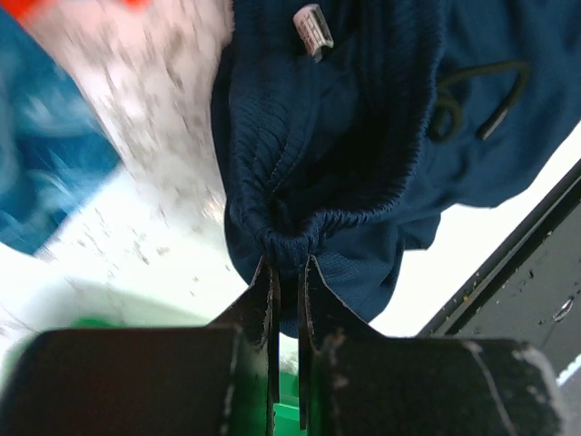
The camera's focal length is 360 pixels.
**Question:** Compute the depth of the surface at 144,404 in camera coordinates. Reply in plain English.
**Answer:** From the viewpoint of this photo, the surface at 144,404 is 1.2 inches away.

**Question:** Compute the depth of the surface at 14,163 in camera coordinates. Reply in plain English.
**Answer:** From the viewpoint of this photo, the surface at 14,163 is 7.7 inches away.

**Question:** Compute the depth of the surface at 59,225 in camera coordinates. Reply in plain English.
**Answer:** From the viewpoint of this photo, the surface at 59,225 is 10.1 inches away.

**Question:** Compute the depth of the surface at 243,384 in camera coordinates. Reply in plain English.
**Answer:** From the viewpoint of this photo, the surface at 243,384 is 1.8 inches away.

